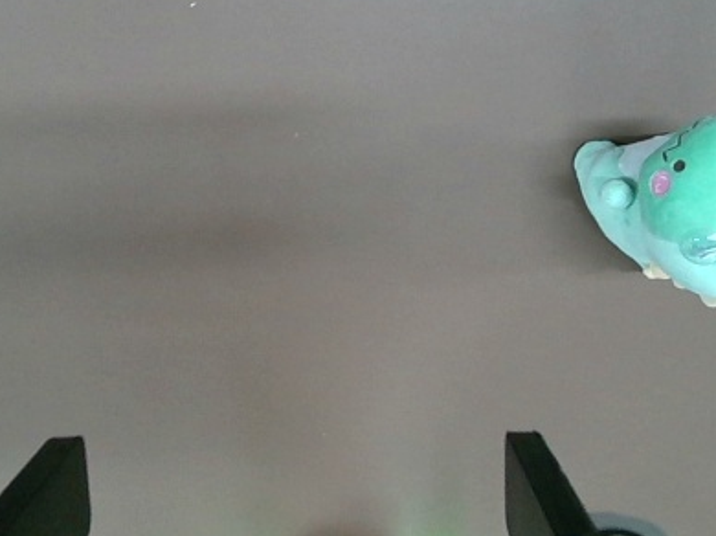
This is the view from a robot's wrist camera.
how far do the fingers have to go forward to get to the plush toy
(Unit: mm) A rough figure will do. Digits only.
294
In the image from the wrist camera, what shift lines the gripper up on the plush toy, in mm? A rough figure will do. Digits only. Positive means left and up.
-246, 16
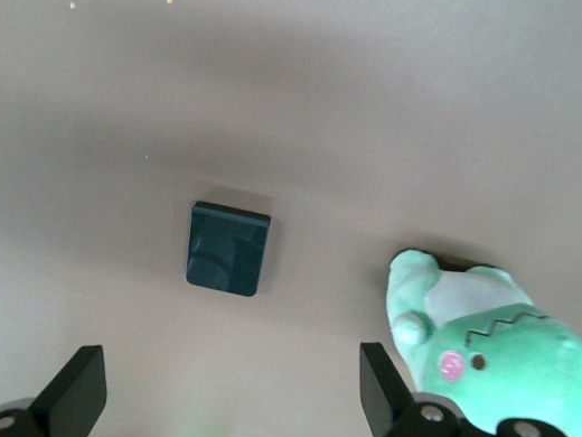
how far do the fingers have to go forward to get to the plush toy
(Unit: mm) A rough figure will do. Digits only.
78
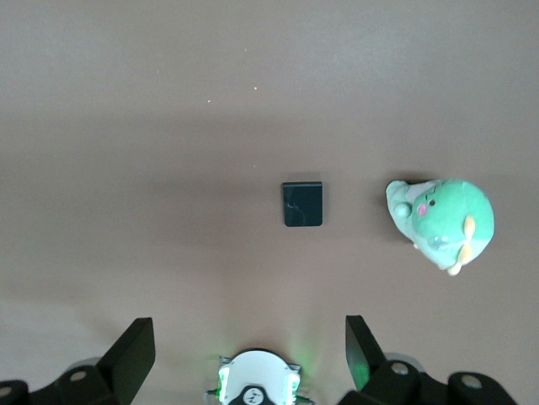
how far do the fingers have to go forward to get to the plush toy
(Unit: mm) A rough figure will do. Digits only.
262
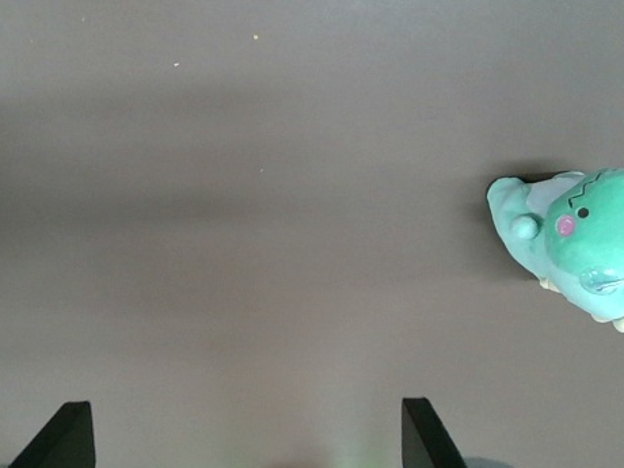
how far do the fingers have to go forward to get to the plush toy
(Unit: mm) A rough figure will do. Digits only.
239
